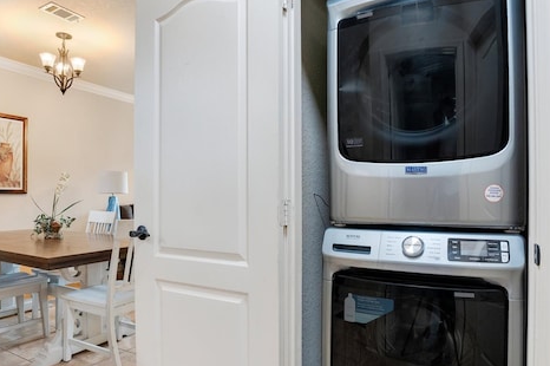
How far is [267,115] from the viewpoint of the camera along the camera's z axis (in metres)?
1.35

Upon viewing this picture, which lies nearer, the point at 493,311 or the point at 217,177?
the point at 493,311

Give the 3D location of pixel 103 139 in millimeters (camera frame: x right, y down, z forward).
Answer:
(-2486, -619, 5287)

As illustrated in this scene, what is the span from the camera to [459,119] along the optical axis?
4.00 ft

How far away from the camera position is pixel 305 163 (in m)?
1.65

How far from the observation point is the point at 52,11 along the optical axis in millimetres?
3051

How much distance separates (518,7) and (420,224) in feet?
2.48

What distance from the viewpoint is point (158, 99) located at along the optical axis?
164cm

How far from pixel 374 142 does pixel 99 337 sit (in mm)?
2528

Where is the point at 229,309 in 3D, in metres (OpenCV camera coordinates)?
(-0.18, 0.51, 1.42)

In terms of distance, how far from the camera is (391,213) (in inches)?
50.7

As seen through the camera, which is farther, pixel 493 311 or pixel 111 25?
pixel 111 25

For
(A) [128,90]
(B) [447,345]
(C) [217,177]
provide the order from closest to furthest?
(B) [447,345] → (C) [217,177] → (A) [128,90]

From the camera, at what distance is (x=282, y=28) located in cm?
136

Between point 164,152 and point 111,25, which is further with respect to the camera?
point 111,25

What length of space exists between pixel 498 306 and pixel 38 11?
3754mm

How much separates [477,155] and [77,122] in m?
5.06

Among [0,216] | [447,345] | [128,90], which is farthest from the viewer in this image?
[128,90]

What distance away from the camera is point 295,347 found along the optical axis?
138 cm

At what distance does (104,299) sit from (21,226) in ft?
8.94

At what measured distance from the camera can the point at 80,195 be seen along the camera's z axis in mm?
4981

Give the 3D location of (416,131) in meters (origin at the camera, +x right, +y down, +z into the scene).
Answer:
(0.51, -0.18, 1.29)

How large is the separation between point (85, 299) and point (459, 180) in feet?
7.59
